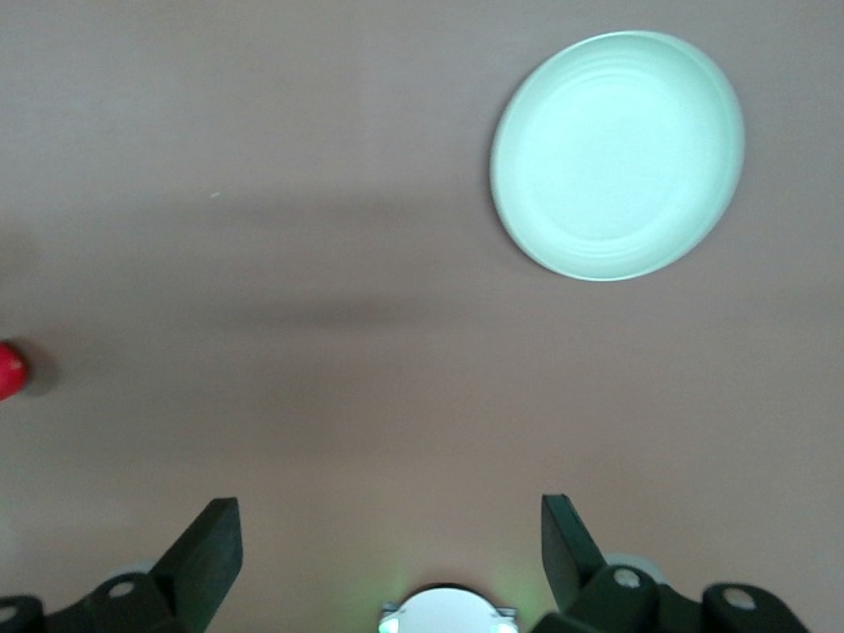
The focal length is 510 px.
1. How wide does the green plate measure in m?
0.236 m or so.
